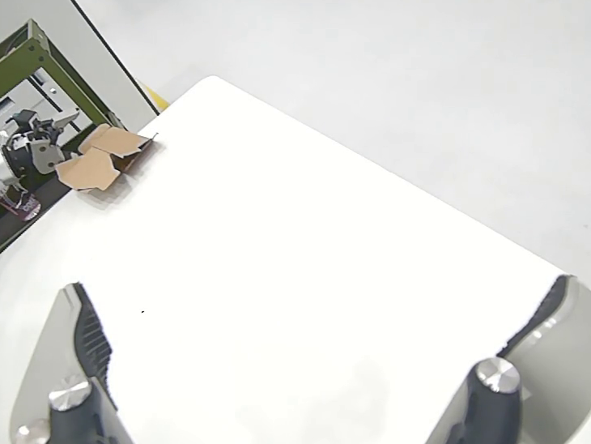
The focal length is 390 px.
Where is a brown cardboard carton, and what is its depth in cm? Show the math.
Position in the image: (108, 149)
Opposite edges: (71, 187), (128, 131)
Size in pixels = √((128 − 71)² + (187 − 131)²) = 80 px
Real size ≈ 13.2 cm
Depth = focal length × real size / size in pixels = 390 × 13.2 / 80 = 64.3 cm
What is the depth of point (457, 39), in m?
1.525
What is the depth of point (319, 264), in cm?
38.2
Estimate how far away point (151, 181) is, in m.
0.589
